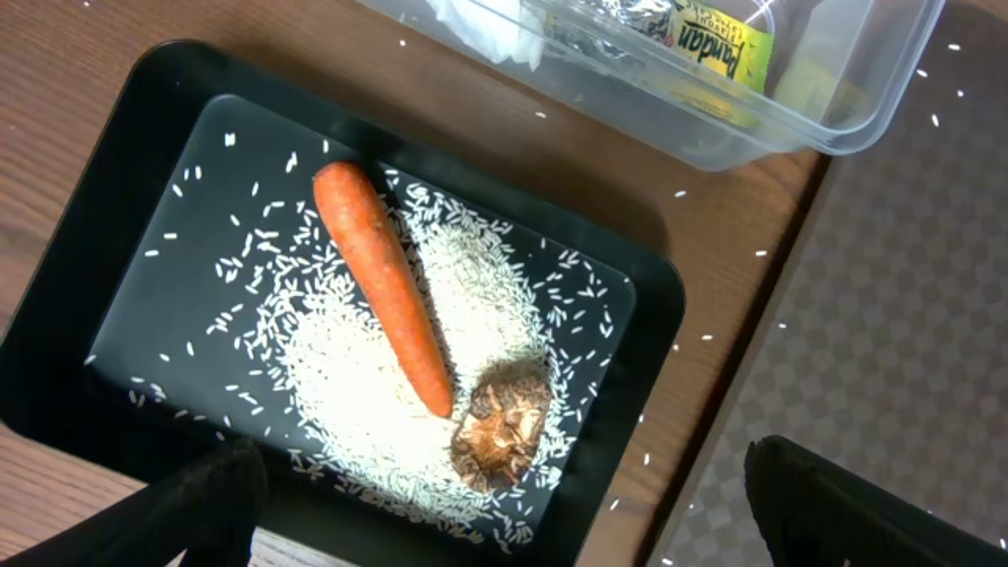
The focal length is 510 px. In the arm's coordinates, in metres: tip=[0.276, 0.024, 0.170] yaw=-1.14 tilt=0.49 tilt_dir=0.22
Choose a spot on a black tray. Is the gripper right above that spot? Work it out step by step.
Black tray: pixel (100, 290)
Spot straight below the gripper: (467, 354)
Error right in the image ≈ -0.180 m
Error up in the image ≈ 0.031 m
Image right, in the arm's axes = (cos(yaw), sin(yaw)) = (cos(-1.14), sin(-1.14)) = (0.418, -0.909)
Image up, in the arm's axes = (-sin(yaw), cos(yaw)) = (0.909, 0.418)
Move = error right * image right + error up * image up = -0.180 * (0.418, -0.909) + 0.031 * (0.909, 0.418) = (-0.047, 0.177) m
New position = tip + move = (0.276, 0.024) + (-0.047, 0.177) = (0.229, 0.201) m
Distance to move = sqrt((-0.047)^2 + 0.177^2) = 0.183 m
Lined up (within 0.02 m)? 0.183 >= 0.02, so no
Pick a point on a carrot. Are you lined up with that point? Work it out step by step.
Carrot: pixel (352, 211)
Spot straight below the gripper: (467, 354)
Error right in the image ≈ -0.056 m
Error up in the image ≈ 0.070 m
Image right, in the arm's axes = (cos(yaw), sin(yaw)) = (cos(-1.14), sin(-1.14)) = (0.418, -0.909)
Image up, in the arm's axes = (-sin(yaw), cos(yaw)) = (0.909, 0.418)
Move = error right * image right + error up * image up = -0.056 * (0.418, -0.909) + 0.070 * (0.909, 0.418) = (0.040, 0.080) m
New position = tip + move = (0.276, 0.024) + (0.040, 0.080) = (0.316, 0.104) m
Distance to move = sqrt(0.040^2 + 0.080^2) = 0.089 m
Lined up (within 0.02 m)? 0.089 >= 0.02, so no
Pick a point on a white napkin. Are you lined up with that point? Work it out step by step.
White napkin: pixel (492, 33)
Spot straight below the gripper: (467, 354)
Error right in the image ≈ 0.008 m
Error up in the image ≈ 0.157 m
Image right, in the arm's axes = (cos(yaw), sin(yaw)) = (cos(-1.14), sin(-1.14)) = (0.418, -0.909)
Image up, in the arm's axes = (-sin(yaw), cos(yaw)) = (0.909, 0.418)
Move = error right * image right + error up * image up = 0.008 * (0.418, -0.909) + 0.157 * (0.909, 0.418) = (0.146, 0.058) m
New position = tip + move = (0.276, 0.024) + (0.146, 0.058) = (0.422, 0.082) m
Distance to move = sqrt(0.146^2 + 0.058^2) = 0.157 m
Lined up (within 0.02 m)? 0.157 >= 0.02, so no
